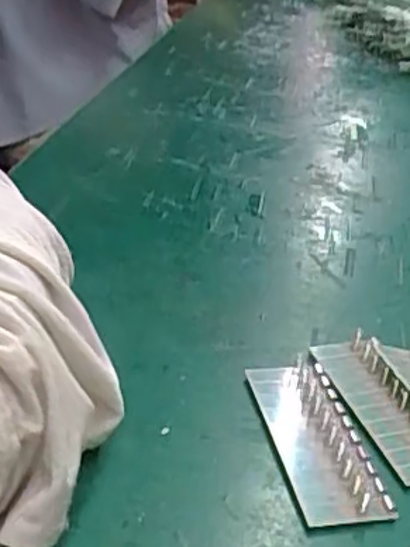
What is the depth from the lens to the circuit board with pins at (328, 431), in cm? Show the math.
Opposite edges: (300, 353), (370, 522)
Real size across the view ≈ 6.8 cm
Apparent size = √((370 − 300)² + (522 − 353)²) = 183 px
Focal length ≈ 800 px
Depth = focal length × real size / apparent size = 800 × 6.8 / 183 = 29.7 cm
